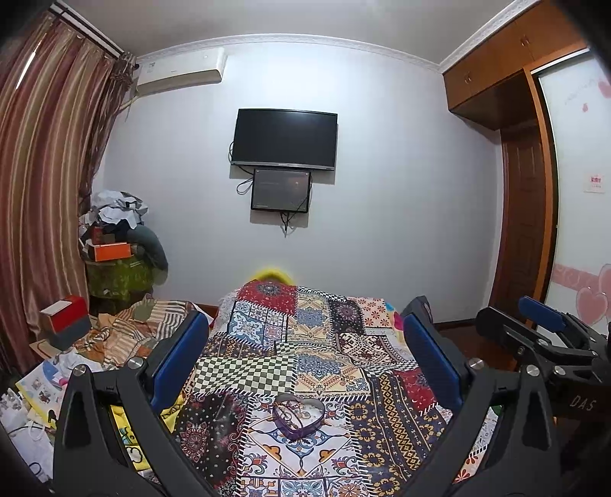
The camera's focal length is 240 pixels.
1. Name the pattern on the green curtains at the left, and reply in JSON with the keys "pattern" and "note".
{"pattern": "vertical stripes", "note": "The curtains are not green; they are in brownish-red and tan tones."}
2. If you measured from the camera, would the TV at pixel <285, 140> or the patchwork bedspread at pixel <325, 363> be closer? Reply in plain English.
The nearer one is the patchwork bedspread.
3. how far between point <338, 203> and the TV at pixel <285, 140>
[meters] Reply in plain English.
Somewhere around 0.6 meters.
4. Where along the depth axis is the purple heart-shaped jewelry box at pixel <299, 418>, counting from the camera? [meters] Reply in plain English.
It's about 0.3 meters away.
5. Is point <229, 321> more distant from the camera than 1 meter? Yes or no?
No.
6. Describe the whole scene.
A large patterned patchwork cover is spread out in a room with pale walls, with a purple-edged heart-shaped item lying on it. Two dark panels hang on the far wall, with an air conditioner up to their left, striped curtains and piled belongings on the left, and brown wooden cabinets on the right. Black gripper jaws with blue pads reach in from both sides.
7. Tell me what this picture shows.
It shows a lived-in room seen from between two black and blue grippers, with a colorful patchwork cover in front and a wall-mounted screen beyond.
